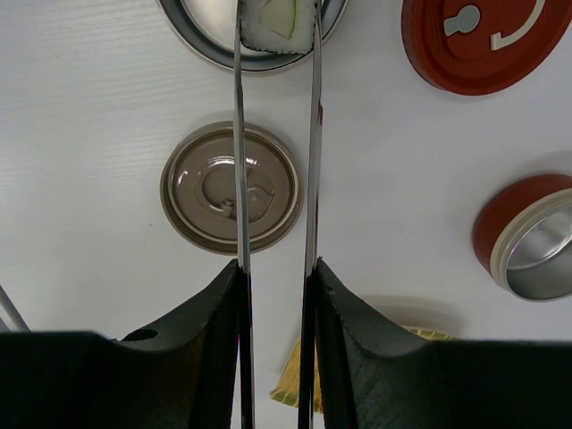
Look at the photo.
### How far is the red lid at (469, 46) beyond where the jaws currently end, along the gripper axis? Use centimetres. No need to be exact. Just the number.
17

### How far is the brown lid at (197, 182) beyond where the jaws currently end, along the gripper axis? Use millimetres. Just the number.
125

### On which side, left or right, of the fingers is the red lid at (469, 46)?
right

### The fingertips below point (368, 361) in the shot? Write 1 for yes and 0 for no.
0

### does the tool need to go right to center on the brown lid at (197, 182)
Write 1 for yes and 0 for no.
0

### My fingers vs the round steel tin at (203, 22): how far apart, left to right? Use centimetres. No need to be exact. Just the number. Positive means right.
-5

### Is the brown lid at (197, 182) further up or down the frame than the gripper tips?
up

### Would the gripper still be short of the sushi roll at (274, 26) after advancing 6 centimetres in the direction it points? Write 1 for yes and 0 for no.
1

